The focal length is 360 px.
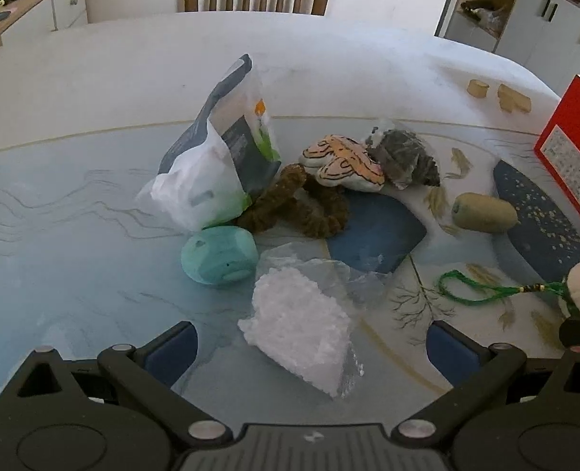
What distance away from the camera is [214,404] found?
0.481ft

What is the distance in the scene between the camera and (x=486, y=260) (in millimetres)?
218

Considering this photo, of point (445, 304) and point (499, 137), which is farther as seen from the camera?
point (499, 137)

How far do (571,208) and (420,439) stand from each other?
346 millimetres

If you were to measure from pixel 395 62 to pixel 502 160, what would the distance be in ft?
0.642

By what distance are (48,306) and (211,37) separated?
0.366 metres

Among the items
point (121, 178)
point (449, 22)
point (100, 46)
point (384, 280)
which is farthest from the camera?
point (449, 22)

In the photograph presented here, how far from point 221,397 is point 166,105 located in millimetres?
242

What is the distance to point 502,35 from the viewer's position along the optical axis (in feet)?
6.505

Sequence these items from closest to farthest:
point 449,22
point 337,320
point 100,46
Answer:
1. point 337,320
2. point 100,46
3. point 449,22

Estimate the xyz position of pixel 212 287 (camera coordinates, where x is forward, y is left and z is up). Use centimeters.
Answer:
(18.4, 4.1, -2.7)

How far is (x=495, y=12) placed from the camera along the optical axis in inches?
81.31

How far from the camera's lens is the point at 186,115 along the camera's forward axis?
0.278 metres

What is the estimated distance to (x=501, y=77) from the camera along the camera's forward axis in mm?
468

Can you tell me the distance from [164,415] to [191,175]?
0.124 meters

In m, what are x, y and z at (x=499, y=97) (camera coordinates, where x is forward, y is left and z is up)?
(0.397, -0.278, 0.189)

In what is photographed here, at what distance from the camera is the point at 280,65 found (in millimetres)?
354

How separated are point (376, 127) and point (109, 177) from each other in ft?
0.684

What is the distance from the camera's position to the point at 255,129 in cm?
22.8

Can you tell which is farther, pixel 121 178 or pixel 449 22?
pixel 449 22

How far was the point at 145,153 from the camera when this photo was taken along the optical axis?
0.245 metres

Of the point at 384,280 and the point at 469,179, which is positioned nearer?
the point at 384,280

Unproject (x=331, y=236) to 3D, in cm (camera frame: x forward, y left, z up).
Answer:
(21.5, -2.5, 0.0)
